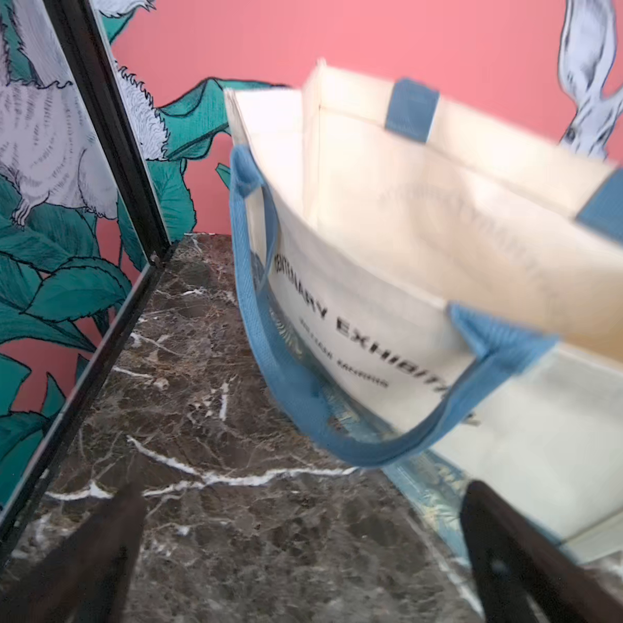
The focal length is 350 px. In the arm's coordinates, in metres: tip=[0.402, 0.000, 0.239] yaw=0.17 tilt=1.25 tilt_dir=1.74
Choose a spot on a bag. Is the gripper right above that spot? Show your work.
Bag: pixel (539, 431)
Where the gripper would land: (298, 605)
Gap right in the picture ≈ 0.117 m
Gap up in the picture ≈ 0.047 m
Picture right, in the arm's axes = (cos(yaw), sin(yaw)) = (cos(0.17), sin(0.17)) = (0.986, 0.169)
Picture up, in the arm's axes = (-sin(yaw), cos(yaw)) = (-0.169, 0.986)
Move = gap right · picture right + gap up · picture up = 0.117 · (0.986, 0.169) + 0.047 · (-0.169, 0.986) = (0.107, 0.066) m
Target = tip + move = (0.402, 0.000) + (0.107, 0.066) = (0.509, 0.066) m
Distance to move = √(0.107² + 0.066²) = 0.126 m
Lined up (within 0.02 m)? 0.126 ≥ 0.02, so no
